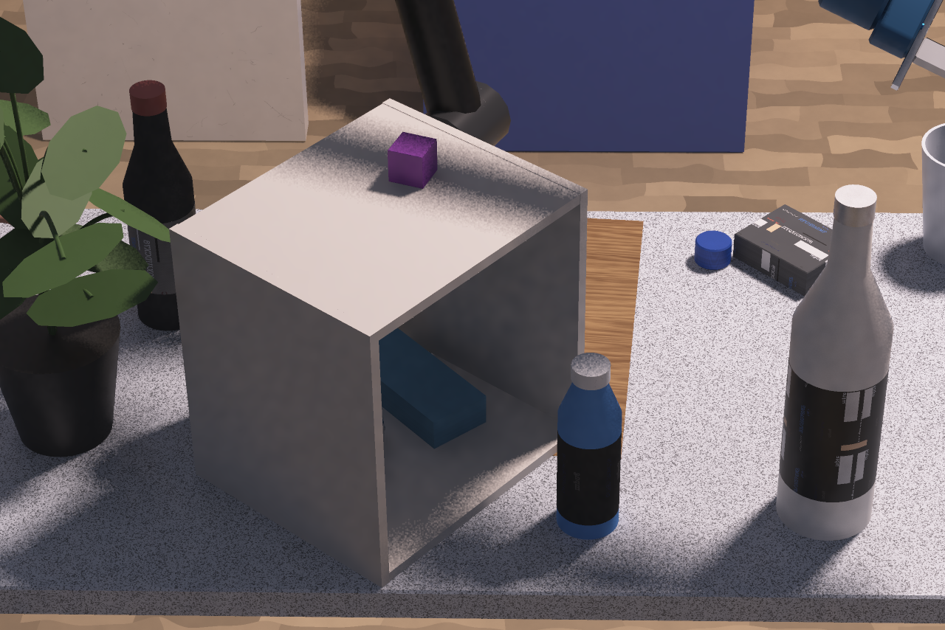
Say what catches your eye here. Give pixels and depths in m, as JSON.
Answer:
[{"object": "cylinder", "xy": [712, 250], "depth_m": 2.123}, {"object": "cube", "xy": [412, 160], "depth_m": 1.798}]

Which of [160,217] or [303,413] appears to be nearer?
[303,413]

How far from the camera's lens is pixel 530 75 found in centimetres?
364.0

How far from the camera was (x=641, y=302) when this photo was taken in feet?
6.88

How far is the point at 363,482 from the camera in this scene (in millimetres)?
1753

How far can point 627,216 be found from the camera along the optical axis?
2.21 m

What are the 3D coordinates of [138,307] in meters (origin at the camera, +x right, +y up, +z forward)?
(-0.297, 0.006, 2.080)

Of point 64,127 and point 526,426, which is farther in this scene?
point 526,426

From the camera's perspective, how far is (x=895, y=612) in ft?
5.91

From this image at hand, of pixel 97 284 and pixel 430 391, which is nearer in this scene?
pixel 97 284

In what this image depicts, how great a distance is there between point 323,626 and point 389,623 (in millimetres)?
81

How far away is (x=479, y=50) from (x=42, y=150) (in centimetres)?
72.7

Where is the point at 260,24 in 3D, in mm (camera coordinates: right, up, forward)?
(-329, 450, 3629)

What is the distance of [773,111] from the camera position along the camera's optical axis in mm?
3817

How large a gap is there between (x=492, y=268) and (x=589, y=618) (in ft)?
0.99

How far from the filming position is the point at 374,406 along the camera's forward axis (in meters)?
1.70

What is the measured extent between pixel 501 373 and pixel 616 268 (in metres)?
0.22

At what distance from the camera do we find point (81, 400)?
1.90 meters
